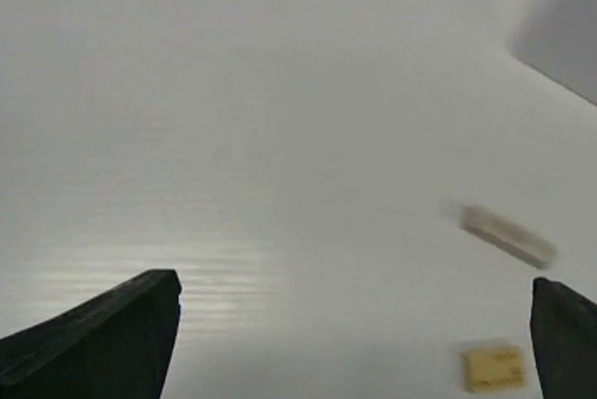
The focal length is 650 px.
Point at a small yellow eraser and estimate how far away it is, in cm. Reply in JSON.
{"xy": [493, 368], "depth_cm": 35.4}
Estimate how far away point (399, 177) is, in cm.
37.4
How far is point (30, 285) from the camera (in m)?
0.323
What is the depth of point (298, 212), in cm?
35.8
